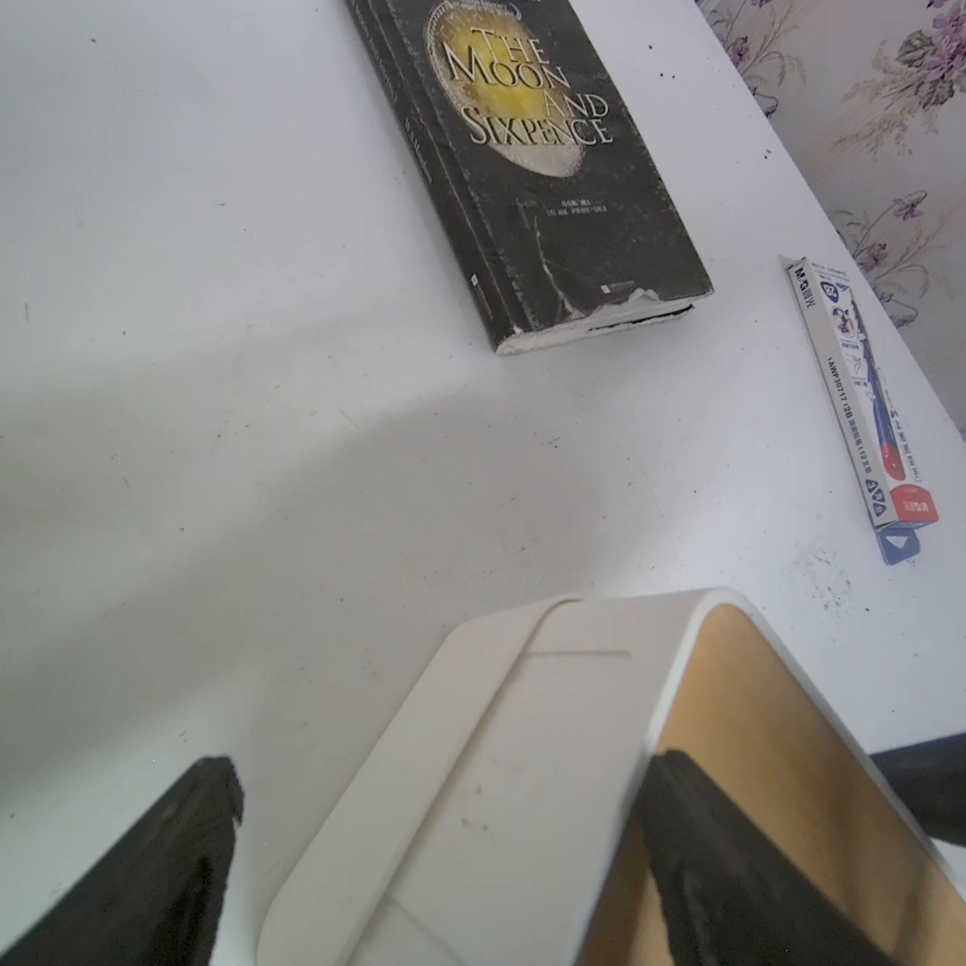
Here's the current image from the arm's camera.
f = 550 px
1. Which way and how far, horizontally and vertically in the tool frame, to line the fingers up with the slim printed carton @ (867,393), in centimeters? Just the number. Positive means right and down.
28, 4
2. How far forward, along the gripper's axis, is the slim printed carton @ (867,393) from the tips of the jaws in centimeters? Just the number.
29
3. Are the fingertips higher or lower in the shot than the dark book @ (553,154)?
lower
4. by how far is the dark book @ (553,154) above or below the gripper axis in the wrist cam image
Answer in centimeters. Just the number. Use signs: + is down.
-9
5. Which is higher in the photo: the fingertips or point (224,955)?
the fingertips
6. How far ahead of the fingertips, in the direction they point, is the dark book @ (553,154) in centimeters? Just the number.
27
